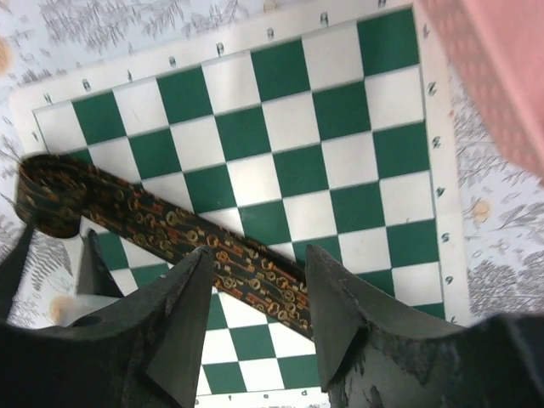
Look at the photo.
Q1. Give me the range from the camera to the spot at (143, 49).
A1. 26.9 centimeters

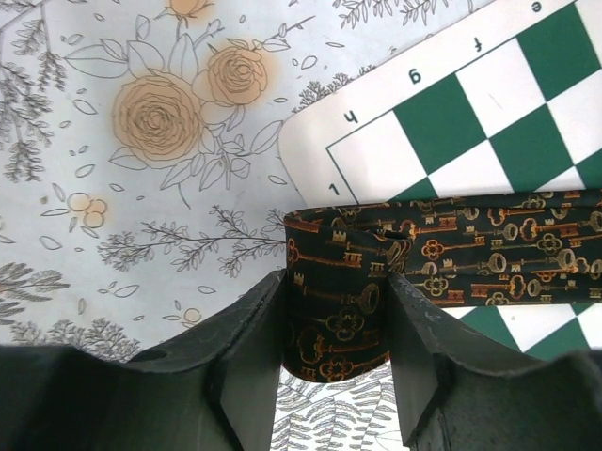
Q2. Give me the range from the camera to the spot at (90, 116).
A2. 18.8 centimeters

